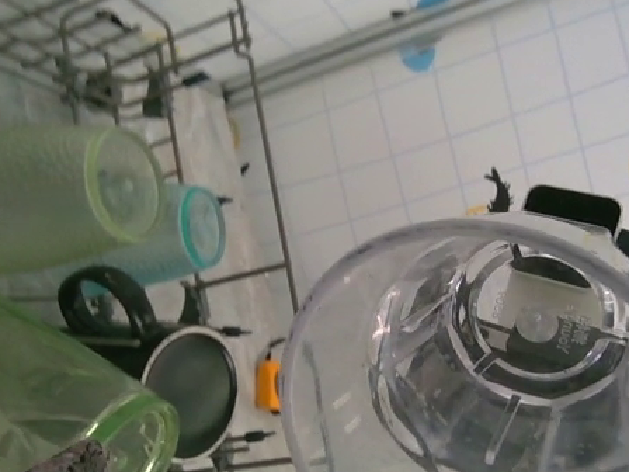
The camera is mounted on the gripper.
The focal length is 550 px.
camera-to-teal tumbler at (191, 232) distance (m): 0.348
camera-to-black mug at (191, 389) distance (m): 0.323
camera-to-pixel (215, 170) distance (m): 0.706
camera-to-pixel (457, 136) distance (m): 0.746
